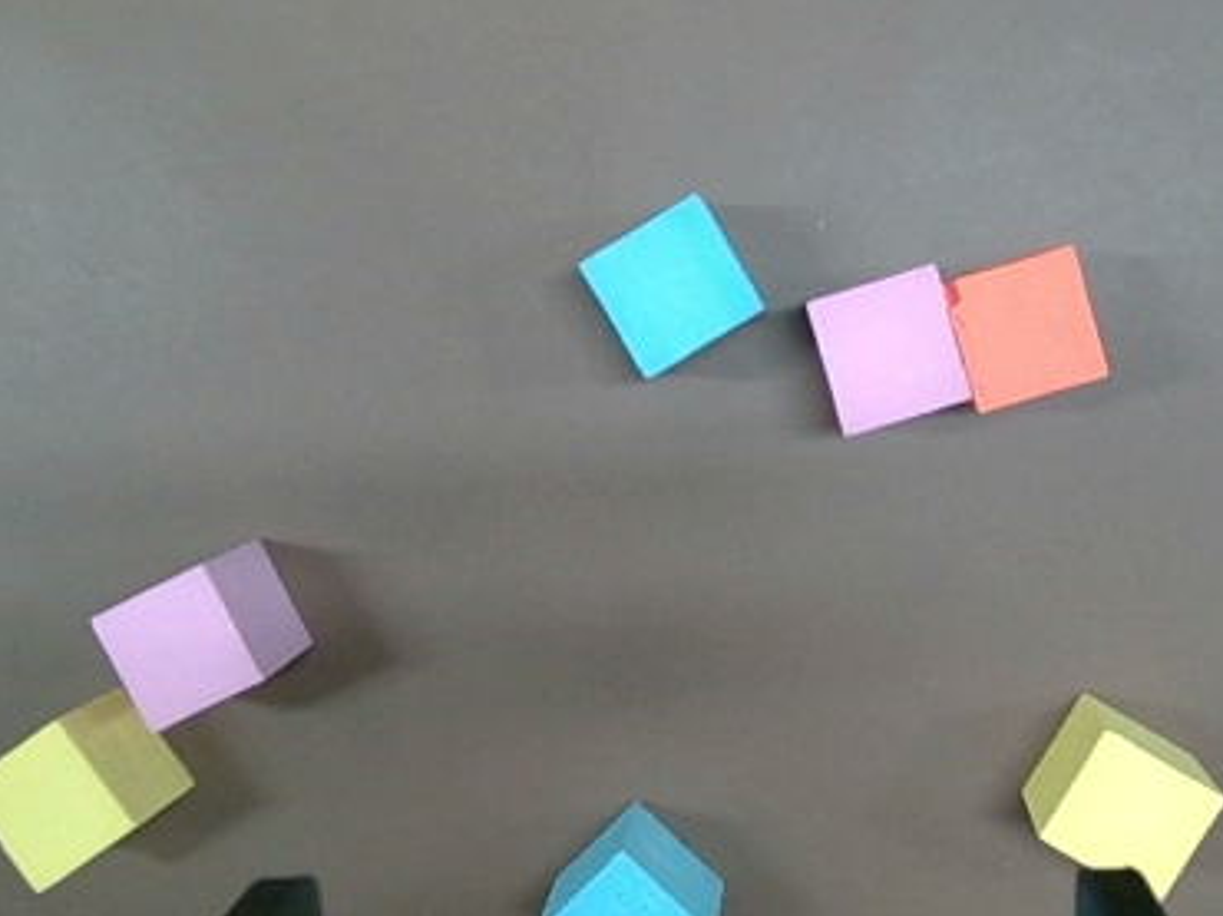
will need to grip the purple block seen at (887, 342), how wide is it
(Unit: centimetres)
5.9
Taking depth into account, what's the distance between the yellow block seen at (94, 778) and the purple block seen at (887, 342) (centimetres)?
41.5
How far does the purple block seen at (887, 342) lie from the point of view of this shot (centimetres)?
55.7
